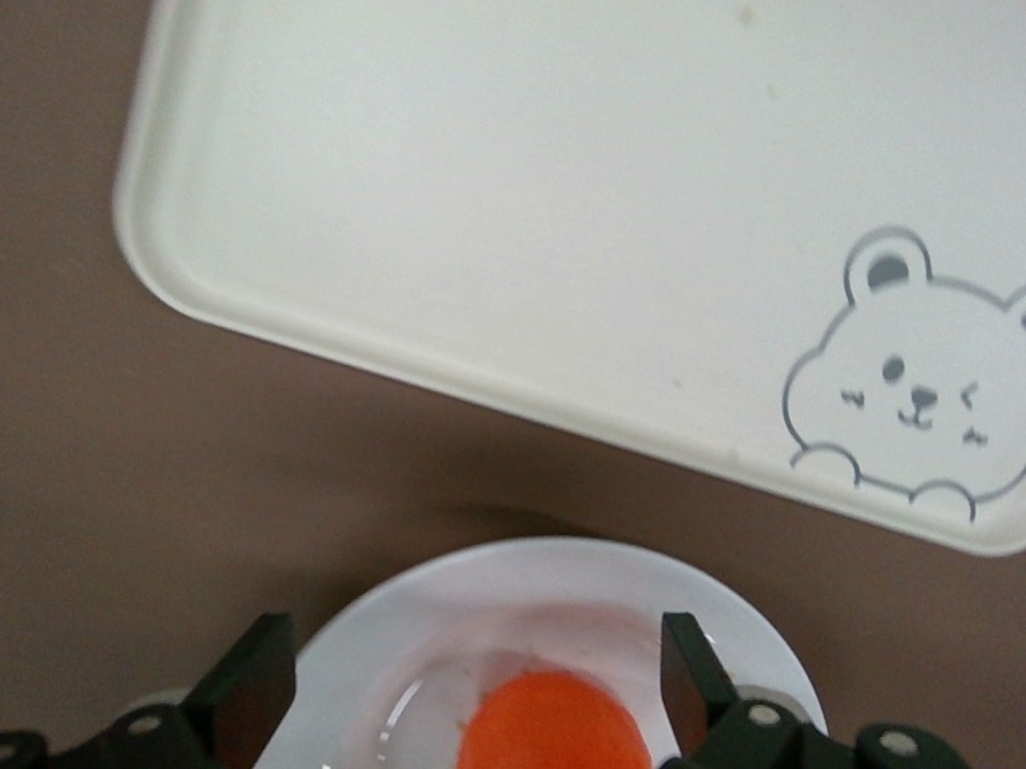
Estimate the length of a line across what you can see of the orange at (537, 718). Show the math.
Actual span ≈ 6.2 cm
Edge pixels: (472, 718), (632, 718)
Span in the image = 632 − 472 = 160 px
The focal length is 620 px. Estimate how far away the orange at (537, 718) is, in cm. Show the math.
Distance = focal length × actual span ÷ span in the image = 620 × 6.2 ÷ 160 = 24.0 cm
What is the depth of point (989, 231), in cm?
23.7
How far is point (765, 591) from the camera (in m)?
0.259
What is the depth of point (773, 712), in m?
0.103
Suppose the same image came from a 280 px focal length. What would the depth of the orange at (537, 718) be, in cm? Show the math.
Distance = focal length × actual span ÷ span in the image = 280 × 6.2 ÷ 160 = 10.8 cm
